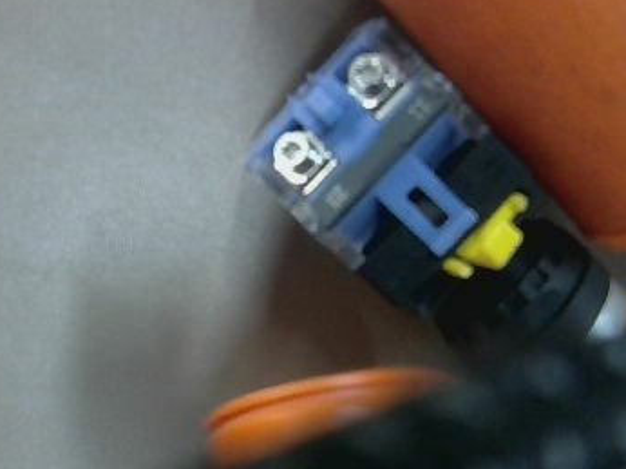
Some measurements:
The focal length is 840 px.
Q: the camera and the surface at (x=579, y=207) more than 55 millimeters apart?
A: yes
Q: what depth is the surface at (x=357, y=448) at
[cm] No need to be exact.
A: Close to 12 centimeters.
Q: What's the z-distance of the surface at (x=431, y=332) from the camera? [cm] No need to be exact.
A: It's about 17 centimeters away.
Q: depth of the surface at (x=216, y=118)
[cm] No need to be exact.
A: Close to 16 centimeters.
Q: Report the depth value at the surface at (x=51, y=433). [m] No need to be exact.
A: About 0.17 meters from the camera.
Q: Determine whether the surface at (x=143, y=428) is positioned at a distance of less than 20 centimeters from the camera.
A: yes
